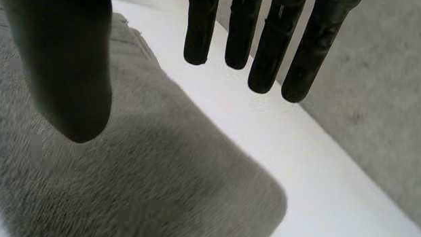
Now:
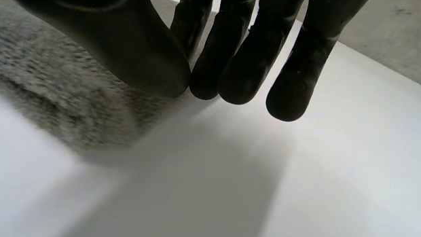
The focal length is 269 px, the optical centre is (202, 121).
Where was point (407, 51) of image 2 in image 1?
out of view
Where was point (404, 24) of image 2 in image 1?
out of view
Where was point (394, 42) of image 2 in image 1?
out of view
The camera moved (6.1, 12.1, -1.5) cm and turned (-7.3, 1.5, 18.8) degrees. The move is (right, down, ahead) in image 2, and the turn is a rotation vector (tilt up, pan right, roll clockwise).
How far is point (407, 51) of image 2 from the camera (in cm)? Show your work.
In image 1: out of view, so can't triangulate
Depth by eye ≈ 57.6 cm
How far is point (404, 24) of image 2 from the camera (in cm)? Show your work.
In image 1: out of view, so can't triangulate
Depth by eye ≈ 56.0 cm
